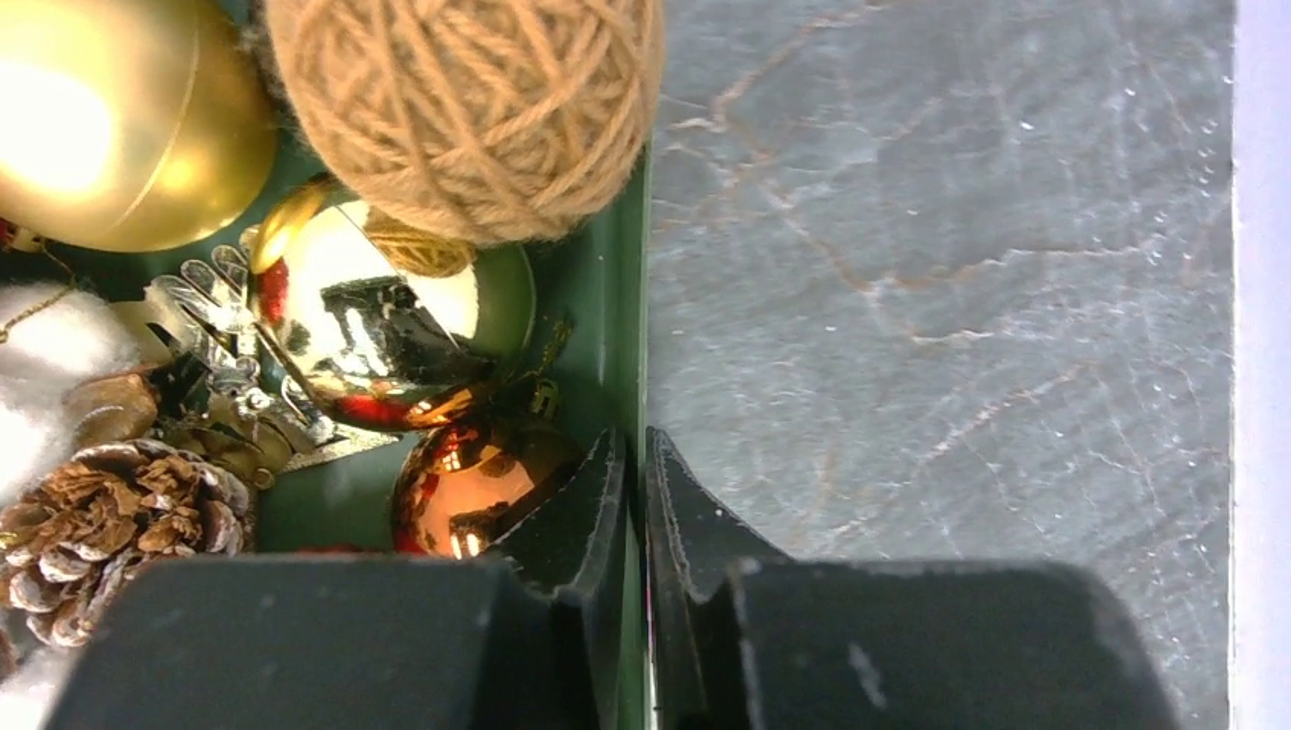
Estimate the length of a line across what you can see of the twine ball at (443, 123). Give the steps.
Real size ≈ 5.5 cm
Opposite edges: (300, 123), (652, 123)
Size in the image = 652 - 300 = 352 px
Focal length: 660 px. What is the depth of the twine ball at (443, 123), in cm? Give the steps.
Distance from the camera = focal length × real size / size in the image = 660 × 5.5 / 352 = 10.3 cm
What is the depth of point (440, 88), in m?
0.093
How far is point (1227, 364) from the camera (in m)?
0.213
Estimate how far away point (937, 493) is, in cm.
20.2
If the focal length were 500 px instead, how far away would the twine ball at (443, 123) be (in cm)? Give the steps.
Distance from the camera = focal length × real size / size in the image = 500 × 5.5 / 352 = 7.8 cm
